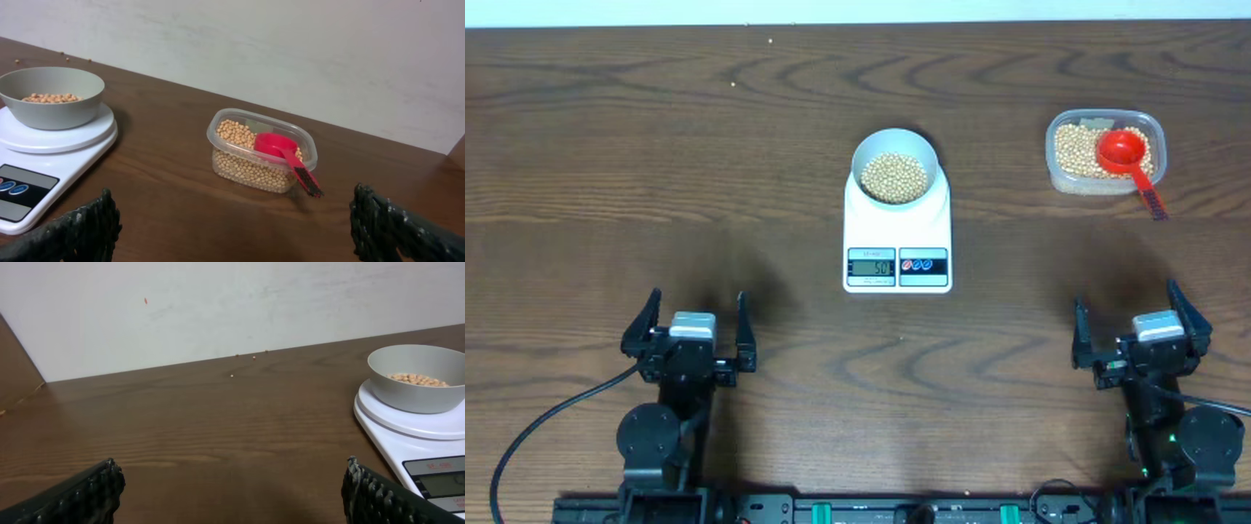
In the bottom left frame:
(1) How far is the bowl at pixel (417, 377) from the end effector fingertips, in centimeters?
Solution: around 34.5 centimeters
